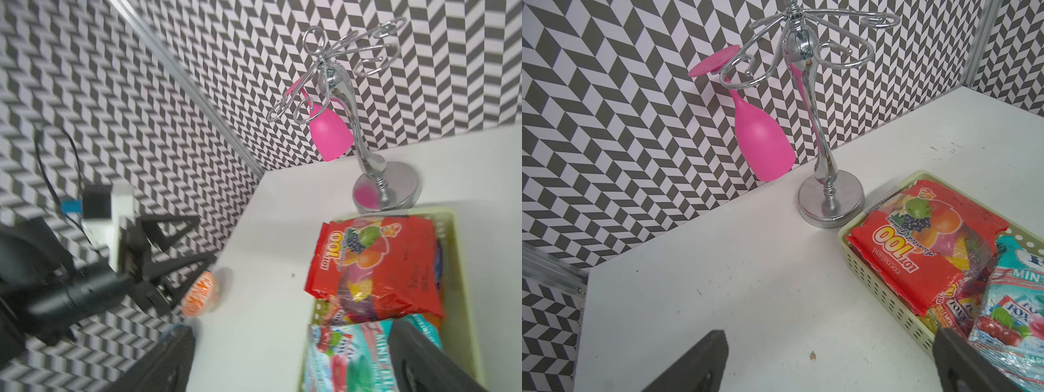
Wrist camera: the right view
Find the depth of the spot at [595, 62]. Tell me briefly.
Roughly 36.6 centimetres from the viewpoint.
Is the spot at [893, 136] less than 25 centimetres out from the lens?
nope
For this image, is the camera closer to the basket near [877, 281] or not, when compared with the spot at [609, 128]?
yep
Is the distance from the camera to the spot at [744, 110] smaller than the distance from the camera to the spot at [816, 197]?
yep
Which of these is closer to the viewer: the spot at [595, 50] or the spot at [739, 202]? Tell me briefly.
Going with the spot at [595, 50].
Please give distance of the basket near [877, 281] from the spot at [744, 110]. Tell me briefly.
About 30.0 centimetres apart.
